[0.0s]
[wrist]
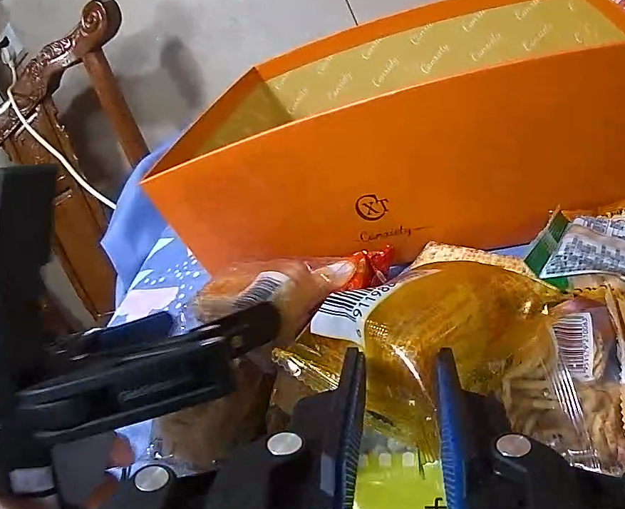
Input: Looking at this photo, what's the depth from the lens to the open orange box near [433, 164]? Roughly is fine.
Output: 224 millimeters
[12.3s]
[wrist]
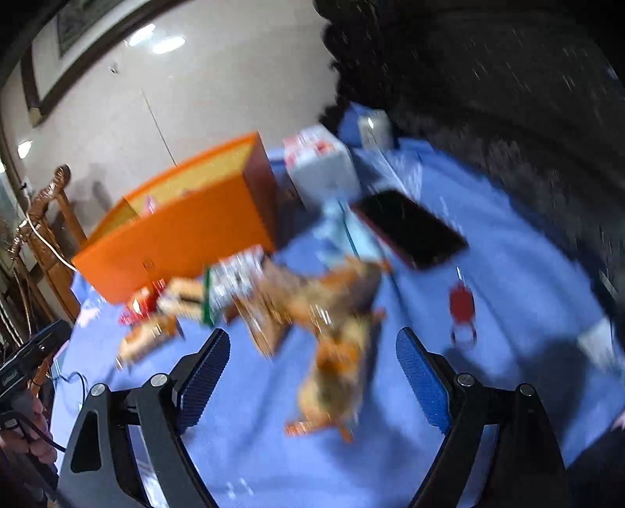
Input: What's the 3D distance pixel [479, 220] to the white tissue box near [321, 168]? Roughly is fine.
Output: 216 millimeters
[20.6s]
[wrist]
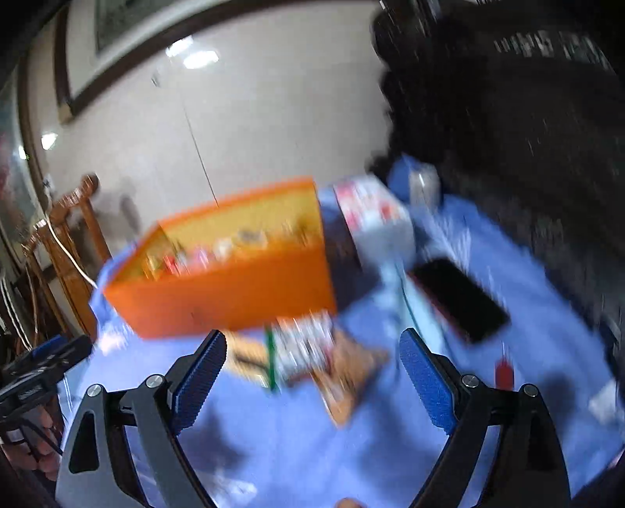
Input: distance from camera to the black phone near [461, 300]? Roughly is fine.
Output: 261 millimeters
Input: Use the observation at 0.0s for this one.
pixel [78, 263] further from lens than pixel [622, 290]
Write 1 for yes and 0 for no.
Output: 1
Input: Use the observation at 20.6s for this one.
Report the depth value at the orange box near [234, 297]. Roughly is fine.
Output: 263 millimeters
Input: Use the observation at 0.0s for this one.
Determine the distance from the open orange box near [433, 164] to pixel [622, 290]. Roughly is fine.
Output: 117 millimeters
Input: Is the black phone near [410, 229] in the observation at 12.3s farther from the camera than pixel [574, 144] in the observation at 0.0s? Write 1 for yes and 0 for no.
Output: 1
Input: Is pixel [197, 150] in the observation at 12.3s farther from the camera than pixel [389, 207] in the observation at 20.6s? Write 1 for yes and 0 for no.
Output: 1
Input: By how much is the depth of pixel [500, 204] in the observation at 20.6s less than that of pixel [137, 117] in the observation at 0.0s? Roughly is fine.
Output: 452 millimeters
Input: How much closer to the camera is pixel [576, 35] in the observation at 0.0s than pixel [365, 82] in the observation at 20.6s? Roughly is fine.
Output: 119 millimeters
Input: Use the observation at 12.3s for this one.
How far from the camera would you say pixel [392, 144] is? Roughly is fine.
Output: 414 millimeters
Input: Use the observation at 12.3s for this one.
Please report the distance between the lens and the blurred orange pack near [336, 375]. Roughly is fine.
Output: 153 millimeters
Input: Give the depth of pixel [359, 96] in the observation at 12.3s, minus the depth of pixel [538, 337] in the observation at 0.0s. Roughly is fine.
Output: 253 millimeters
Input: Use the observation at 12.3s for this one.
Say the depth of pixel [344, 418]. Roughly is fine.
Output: 136 millimeters
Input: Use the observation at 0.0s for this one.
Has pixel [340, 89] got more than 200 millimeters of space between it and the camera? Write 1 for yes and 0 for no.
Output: 1
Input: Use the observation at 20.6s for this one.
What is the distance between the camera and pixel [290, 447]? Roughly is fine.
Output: 179 millimeters
